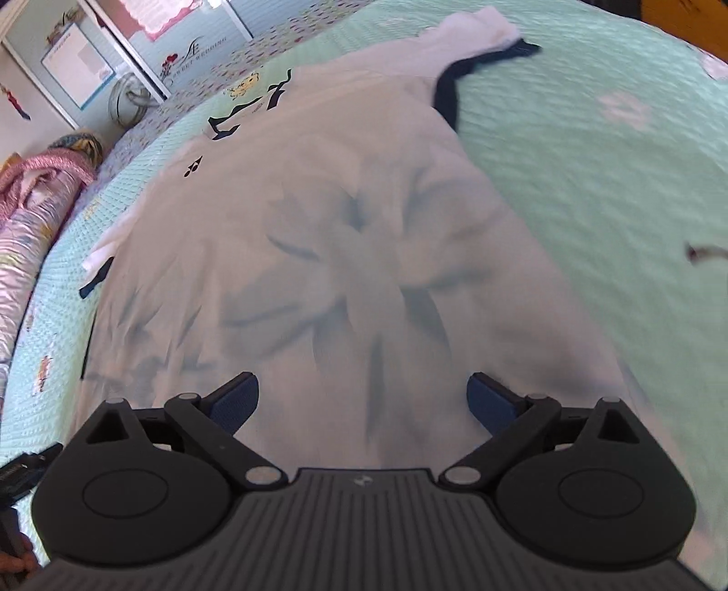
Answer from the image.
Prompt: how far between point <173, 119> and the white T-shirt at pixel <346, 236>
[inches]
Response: Looks like 36.4 in.

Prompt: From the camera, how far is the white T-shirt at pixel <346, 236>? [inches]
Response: About 8.6 in.

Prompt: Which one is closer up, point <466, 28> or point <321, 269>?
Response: Point <321, 269>, by the look of it.

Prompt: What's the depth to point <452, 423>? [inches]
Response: Somewhere near 5.1 in.

